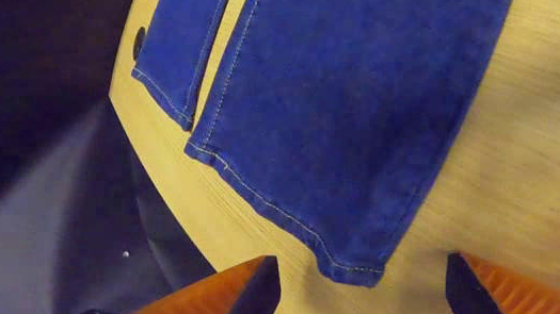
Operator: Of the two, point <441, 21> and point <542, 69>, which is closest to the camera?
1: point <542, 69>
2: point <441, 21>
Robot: 1
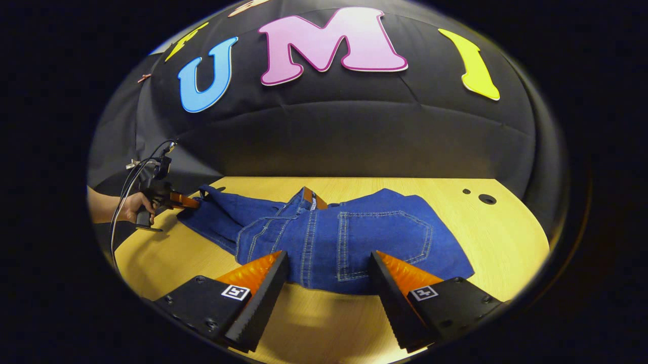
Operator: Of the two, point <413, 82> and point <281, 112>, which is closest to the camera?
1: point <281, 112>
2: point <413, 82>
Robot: 2
